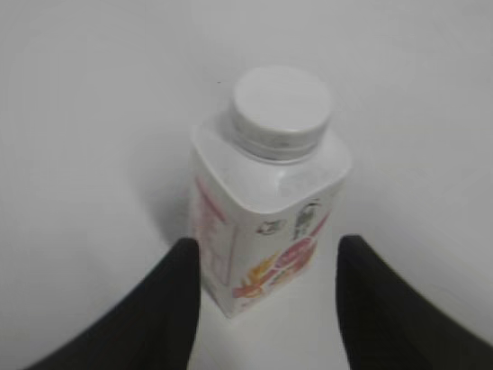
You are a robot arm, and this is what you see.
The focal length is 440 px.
> Along the viewing direction, how far away is the bottle located at (273, 166) (cm)? Round it.
The bottle located at (273, 166) sits about 16 centimetres away.
> Tell me the width of the round white cap located at (281, 108) in the real world. (in cm) Round it.
It measures about 4 centimetres.
> Give me the depth of the round white cap located at (281, 108). (in cm) Round it.
The round white cap located at (281, 108) sits about 16 centimetres away.
